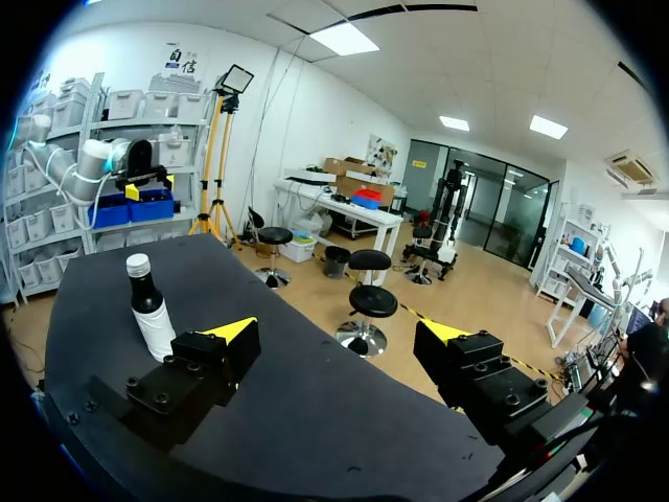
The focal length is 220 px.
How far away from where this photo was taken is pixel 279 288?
6.388ft

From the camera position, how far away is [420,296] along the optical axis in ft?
7.363

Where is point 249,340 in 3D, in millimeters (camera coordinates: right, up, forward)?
(-44, -46, 95)

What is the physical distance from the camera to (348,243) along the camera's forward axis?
3326mm

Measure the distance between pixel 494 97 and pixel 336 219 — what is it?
10.494ft

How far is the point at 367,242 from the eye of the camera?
350.5 centimetres

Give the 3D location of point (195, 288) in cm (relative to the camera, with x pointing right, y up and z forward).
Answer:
(-37.4, -10.8, 48.1)

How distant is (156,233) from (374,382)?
88.17 inches

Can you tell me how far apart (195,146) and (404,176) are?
509.5cm

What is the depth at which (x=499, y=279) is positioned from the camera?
2.956 m

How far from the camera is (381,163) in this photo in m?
4.572

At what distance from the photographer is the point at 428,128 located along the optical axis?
451.1cm

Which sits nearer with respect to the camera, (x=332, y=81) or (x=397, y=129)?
(x=332, y=81)

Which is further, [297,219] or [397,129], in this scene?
[397,129]

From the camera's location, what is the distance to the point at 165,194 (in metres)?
1.615

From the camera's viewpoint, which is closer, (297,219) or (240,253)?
(240,253)

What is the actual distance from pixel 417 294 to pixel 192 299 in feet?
7.315
